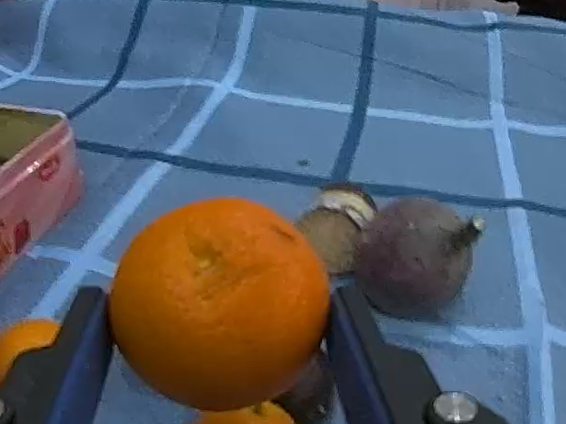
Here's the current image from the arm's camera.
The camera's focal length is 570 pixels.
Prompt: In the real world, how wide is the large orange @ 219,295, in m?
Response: 0.043 m.

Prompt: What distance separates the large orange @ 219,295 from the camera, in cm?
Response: 10.1 cm.

